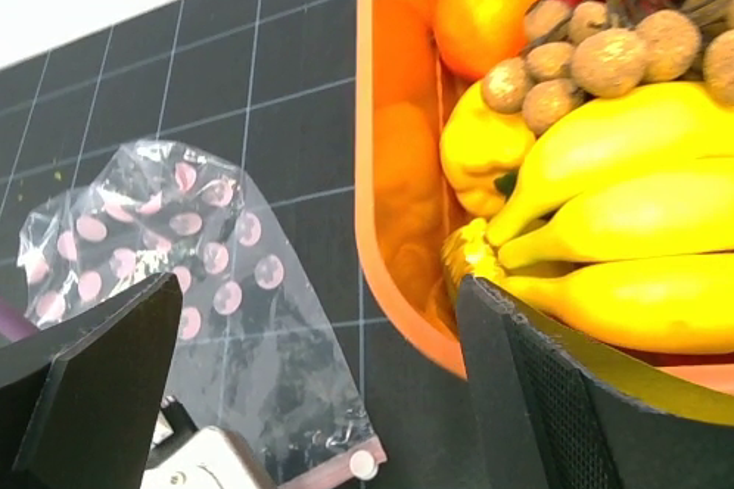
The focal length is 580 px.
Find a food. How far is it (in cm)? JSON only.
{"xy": [718, 203], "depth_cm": 21.1}
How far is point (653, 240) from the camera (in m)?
0.213
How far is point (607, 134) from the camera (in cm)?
22.5
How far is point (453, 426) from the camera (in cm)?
34.4
